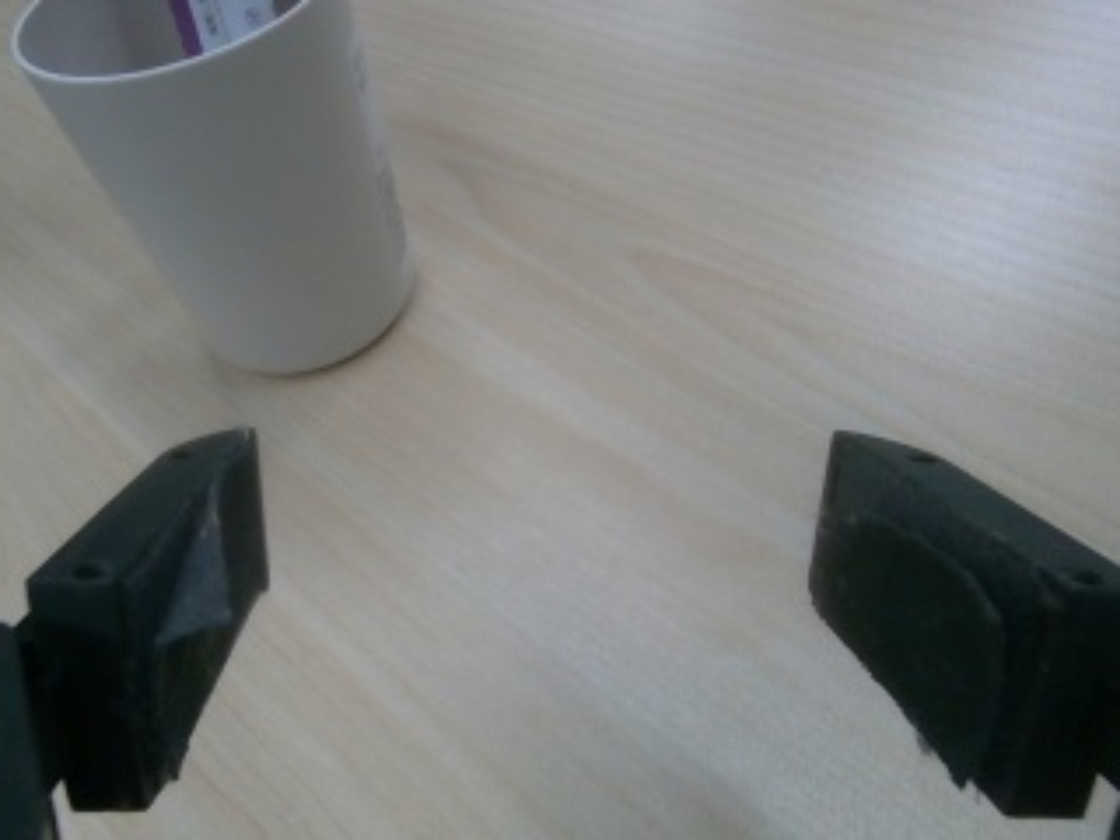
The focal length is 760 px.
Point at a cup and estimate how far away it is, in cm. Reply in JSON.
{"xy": [204, 92], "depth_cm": 15.2}
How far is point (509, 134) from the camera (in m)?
0.29
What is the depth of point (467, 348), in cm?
22.4
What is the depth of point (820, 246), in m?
0.23
